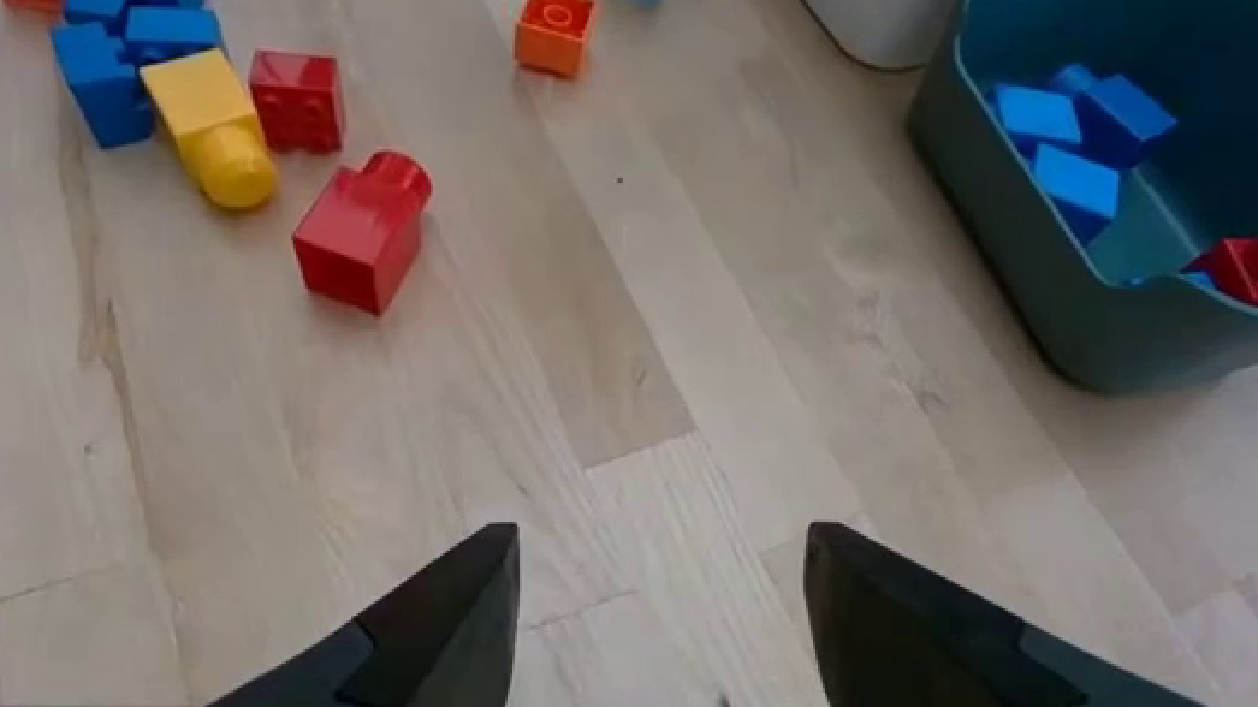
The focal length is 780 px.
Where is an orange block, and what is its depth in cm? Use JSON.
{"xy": [554, 25], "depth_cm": 35.3}
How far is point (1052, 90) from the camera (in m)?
0.38
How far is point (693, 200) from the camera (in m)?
0.35
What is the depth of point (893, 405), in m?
0.31
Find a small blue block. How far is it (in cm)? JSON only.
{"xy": [169, 32], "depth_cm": 30.5}
